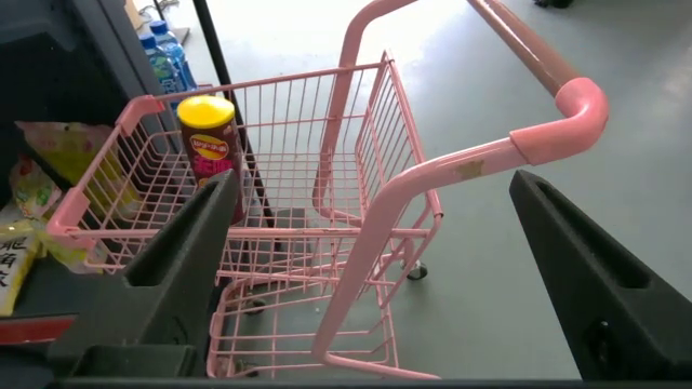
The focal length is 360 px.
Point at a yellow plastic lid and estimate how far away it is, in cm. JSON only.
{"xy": [205, 111], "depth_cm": 39.4}
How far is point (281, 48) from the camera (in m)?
2.042
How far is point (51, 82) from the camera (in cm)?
50.9
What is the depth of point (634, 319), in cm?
6.8
